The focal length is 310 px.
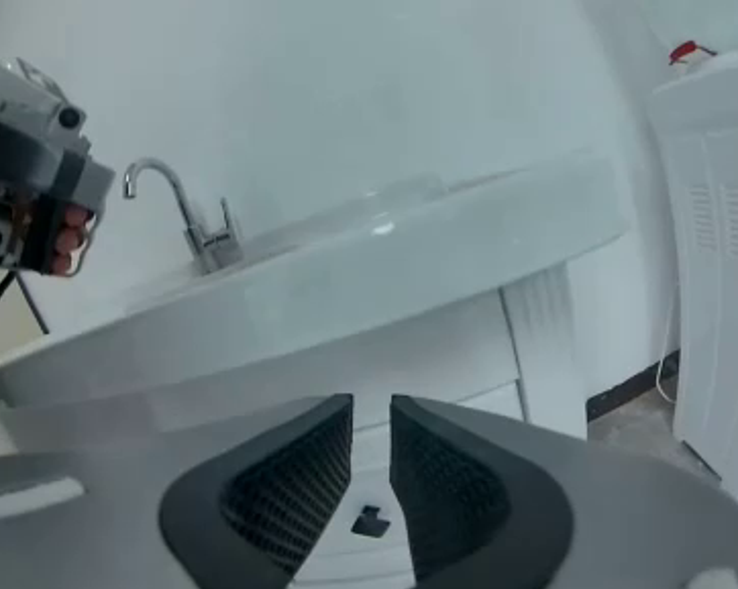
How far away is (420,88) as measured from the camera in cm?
54.9

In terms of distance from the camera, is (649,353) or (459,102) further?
(649,353)

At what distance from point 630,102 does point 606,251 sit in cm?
37.1

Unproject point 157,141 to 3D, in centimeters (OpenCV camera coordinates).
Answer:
(-51.6, -35.5, 60.2)

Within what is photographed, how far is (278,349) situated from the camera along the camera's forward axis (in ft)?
0.498

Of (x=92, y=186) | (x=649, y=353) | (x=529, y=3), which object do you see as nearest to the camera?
(x=92, y=186)

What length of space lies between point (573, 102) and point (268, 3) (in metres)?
0.739

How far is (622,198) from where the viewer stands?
0.590 meters

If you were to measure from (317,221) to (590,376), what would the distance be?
81.6 cm

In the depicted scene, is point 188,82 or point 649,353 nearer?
point 188,82

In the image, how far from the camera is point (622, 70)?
0.491 meters

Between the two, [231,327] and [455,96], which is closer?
[231,327]

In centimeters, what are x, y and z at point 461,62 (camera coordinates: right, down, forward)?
(20.0, -48.5, 52.5)

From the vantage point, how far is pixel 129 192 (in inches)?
17.94

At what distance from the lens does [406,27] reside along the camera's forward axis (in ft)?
1.664

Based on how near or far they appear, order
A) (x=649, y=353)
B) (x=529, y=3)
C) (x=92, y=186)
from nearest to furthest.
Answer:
(x=92, y=186), (x=529, y=3), (x=649, y=353)

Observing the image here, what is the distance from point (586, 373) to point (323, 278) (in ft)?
2.884

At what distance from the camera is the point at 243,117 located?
581mm

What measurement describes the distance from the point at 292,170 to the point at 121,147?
48.6 centimetres

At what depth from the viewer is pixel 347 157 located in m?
0.600

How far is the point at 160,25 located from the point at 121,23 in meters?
0.154

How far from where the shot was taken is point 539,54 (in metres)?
0.505

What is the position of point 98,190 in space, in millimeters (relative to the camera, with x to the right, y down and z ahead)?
(-157, -55, 138)
